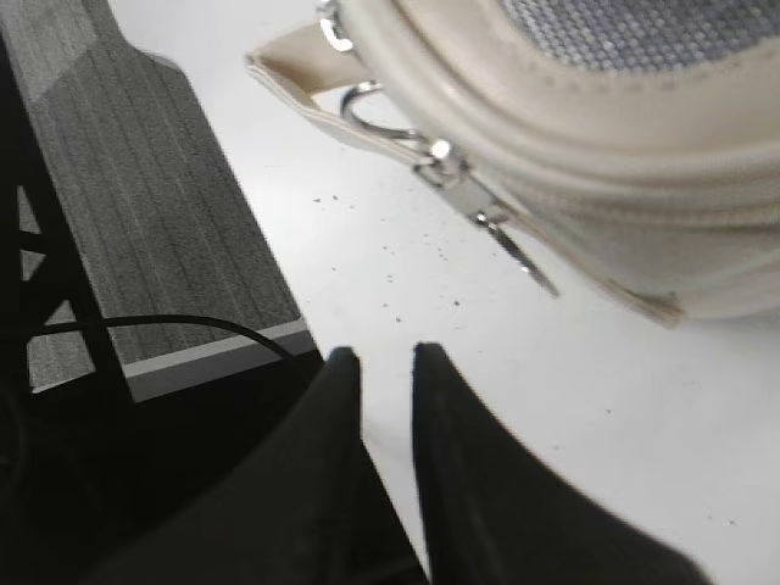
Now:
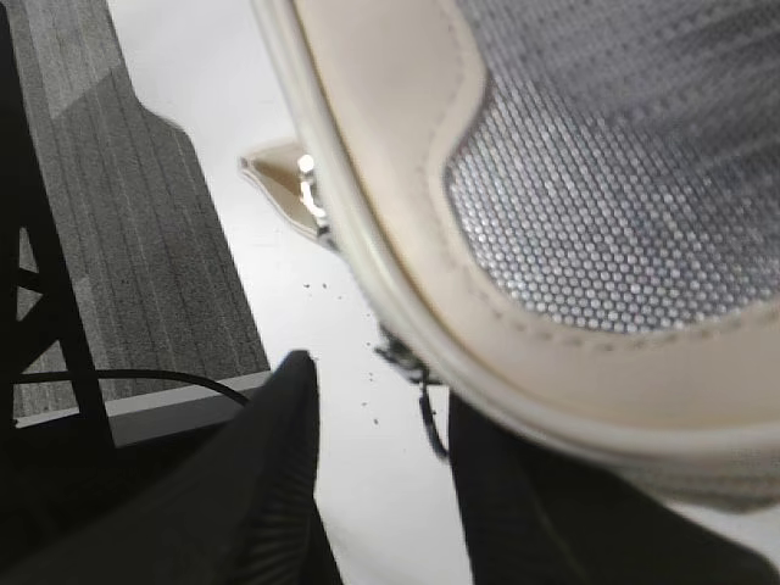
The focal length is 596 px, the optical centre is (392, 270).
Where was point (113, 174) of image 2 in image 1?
[101, 152]
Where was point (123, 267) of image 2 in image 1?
[122, 244]
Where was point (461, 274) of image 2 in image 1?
[507, 50]
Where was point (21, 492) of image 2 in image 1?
[51, 443]
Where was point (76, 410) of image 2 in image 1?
[92, 368]
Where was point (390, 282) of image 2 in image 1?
[432, 72]
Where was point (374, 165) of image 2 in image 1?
out of view
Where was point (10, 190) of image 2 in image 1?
[4, 148]
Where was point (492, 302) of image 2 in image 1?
[543, 70]
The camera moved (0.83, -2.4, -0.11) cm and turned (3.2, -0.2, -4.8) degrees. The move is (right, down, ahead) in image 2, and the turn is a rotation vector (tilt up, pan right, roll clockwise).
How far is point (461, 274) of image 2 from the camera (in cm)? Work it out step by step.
Same point in image 1: (507, 50)
Lens distortion: small
Without the rotation = (507, 50) rotated by (-3.2, 0.2, 4.8) degrees = (523, 97)
Parallax in y = 97 - 274 = -177 px
Pixels from centre = 97 - 270 = -173 px
Depth = (focal length * move down - pixels from centre * move ahead) / parallax = (596 * (-2.4) - (-173) * (-0.11)) / (-177) = (-1430.4 - 19.03) / (-177) = -1449.43 / (-177) = 8.2 cm
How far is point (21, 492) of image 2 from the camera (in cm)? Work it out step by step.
Same point in image 1: (51, 443)
Lens distortion: small
Without the rotation = (51, 443) rotated by (-3.2, 0.2, 4.8) degrees = (33, 450)
Parallax in y = 450 - 492 = -42 px
Pixels from centre = 450 - 270 = 180 px
Depth = (focal length * move down - pixels from centre * move ahead) / parallax = (596 * (-2.4) - 180 * (-0.11)) / (-42) = (-1430.4 - (-19.8)) / (-42) = -1410.6 / (-42) = 33.6 cm
